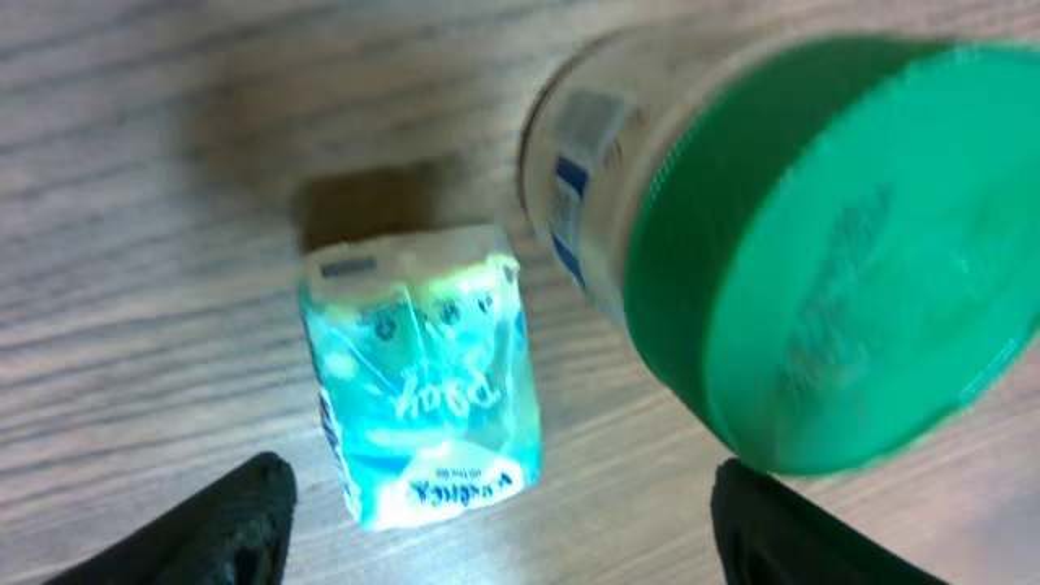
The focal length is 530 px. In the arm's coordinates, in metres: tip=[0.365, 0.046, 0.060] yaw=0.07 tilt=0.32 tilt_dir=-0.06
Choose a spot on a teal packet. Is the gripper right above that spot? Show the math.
Teal packet: at (410, 298)
Going straight down, the gripper lands at: (472, 382)
Error right in the image ≈ -0.012 m
Error up in the image ≈ 0.023 m
Image right, in the arm's axes = (cos(yaw), sin(yaw)) = (cos(0.07), sin(0.07)) = (0.998, 0.070)
Image up, in the arm's axes = (-sin(yaw), cos(yaw)) = (-0.070, 0.998)
Move = error right × image right + error up × image up = -0.012 × (0.998, 0.070) + 0.023 × (-0.070, 0.998) = (-0.014, 0.022) m
New position = tip + move = (0.365, 0.046) + (-0.014, 0.022) = (0.351, 0.068) m
Length of the move = √((-0.014)² + 0.022²) = 0.026 m
Lined up (within 0.02 m)? 0.026 ≥ 0.02, so no
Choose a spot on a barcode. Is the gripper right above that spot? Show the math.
Barcode: at (593, 116)
Going straight down, the gripper lands at: (472, 382)
Error right in the image ≈ 0.027 m
Error up in the image ≈ 0.058 m
Image right, in the arm's axes = (cos(yaw), sin(yaw)) = (cos(0.07), sin(0.07)) = (0.998, 0.070)
Image up, in the arm's axes = (-sin(yaw), cos(yaw)) = (-0.070, 0.998)
Move = error right × image right + error up × image up = 0.027 × (0.998, 0.070) + 0.058 × (-0.070, 0.998) = (0.023, 0.060) m
New position = tip + move = (0.365, 0.046) + (0.023, 0.060) = (0.388, 0.106) m
Length of the move = √(0.023² + 0.060²) = 0.064 m
Lined up (within 0.02 m)? 0.064 ≥ 0.02, so no
